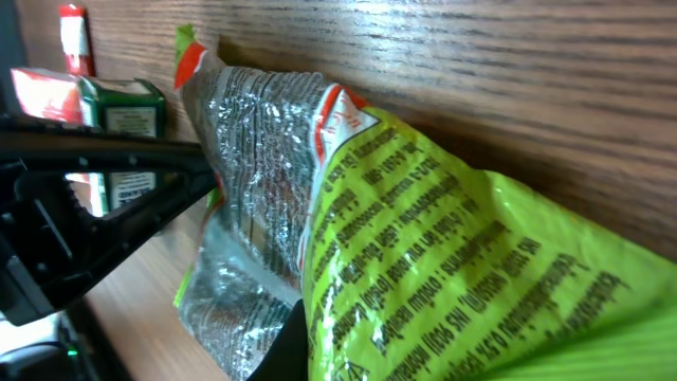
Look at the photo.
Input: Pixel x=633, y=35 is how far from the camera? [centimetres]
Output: 5.7 cm.
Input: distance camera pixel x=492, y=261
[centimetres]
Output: 6.1 cm.
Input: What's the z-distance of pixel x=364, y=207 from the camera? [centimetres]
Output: 6.9 cm.
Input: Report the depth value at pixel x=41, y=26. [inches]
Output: 13.3 in.
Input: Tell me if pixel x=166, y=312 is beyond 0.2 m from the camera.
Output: Yes.
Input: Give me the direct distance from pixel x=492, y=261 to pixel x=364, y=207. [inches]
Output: 1.0 in.
